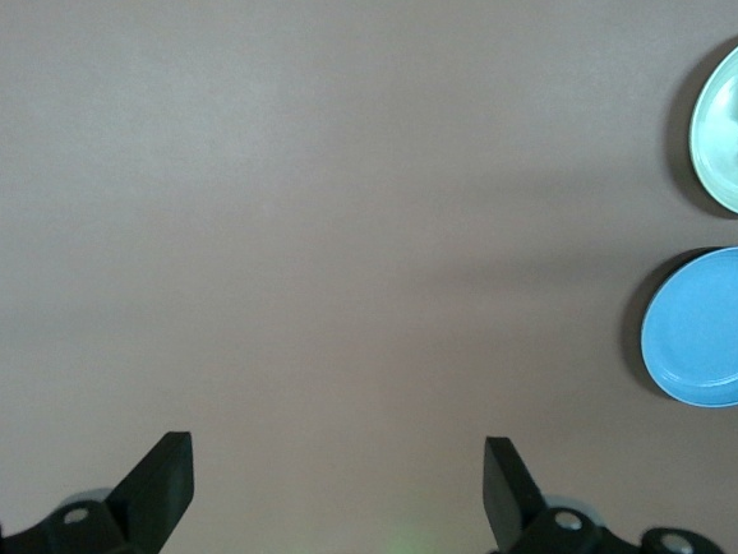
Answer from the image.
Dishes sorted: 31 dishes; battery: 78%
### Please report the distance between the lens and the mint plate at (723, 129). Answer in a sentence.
The camera is 520 mm from the mint plate at (723, 129).

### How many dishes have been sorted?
31 dishes have been sorted.

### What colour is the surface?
The surface is a brownish grey.

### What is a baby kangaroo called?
A joey.

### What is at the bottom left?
It is a black gripper finger.

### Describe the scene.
A plain, greyish surface fills most of the view, with two round dishes partly cut off at the right edge. Two dark gripper fingers reach in from the bottom of the picture.

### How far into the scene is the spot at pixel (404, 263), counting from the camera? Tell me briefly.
About 571 mm.

